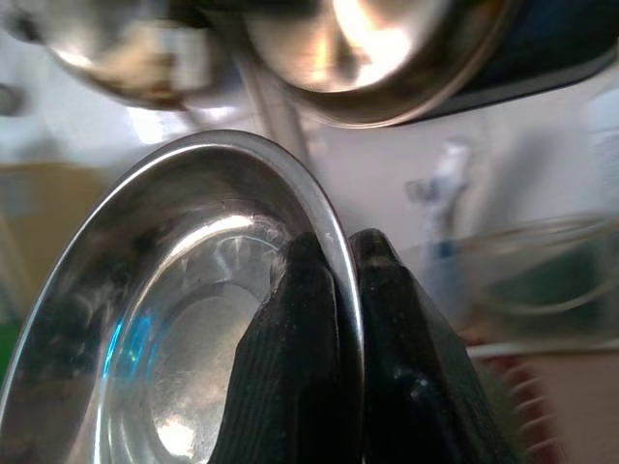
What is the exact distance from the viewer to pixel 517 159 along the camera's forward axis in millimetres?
389

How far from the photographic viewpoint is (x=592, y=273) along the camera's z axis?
299mm

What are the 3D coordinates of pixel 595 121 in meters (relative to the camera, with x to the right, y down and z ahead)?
(0.233, -0.086, 0.317)

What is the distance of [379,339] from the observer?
0.207 feet

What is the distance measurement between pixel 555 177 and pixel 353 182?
204mm

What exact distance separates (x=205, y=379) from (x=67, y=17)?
1.270 ft

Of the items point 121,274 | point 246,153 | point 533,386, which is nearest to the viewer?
point 246,153

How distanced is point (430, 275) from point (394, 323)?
33.8cm

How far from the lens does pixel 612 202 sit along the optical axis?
31.7cm

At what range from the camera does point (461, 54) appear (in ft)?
1.080

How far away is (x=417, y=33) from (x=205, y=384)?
1.001 ft

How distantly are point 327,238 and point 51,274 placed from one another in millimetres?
142

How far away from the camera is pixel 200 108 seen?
506mm

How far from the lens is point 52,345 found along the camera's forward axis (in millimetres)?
165

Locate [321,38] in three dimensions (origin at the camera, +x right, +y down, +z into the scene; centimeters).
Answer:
(1.1, -17.4, 35.8)

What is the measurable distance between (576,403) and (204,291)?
0.256m

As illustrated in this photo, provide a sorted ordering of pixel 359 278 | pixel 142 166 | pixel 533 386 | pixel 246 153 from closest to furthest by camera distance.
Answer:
pixel 359 278
pixel 246 153
pixel 142 166
pixel 533 386

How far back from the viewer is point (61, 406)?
15.9 centimetres

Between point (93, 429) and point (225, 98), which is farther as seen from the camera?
point (225, 98)

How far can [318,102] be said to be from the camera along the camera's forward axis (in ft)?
1.354

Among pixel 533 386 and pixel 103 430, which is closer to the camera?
pixel 103 430

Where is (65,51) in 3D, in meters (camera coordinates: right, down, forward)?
(-0.238, -0.171, 0.379)

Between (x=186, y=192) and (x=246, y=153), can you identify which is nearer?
(x=246, y=153)
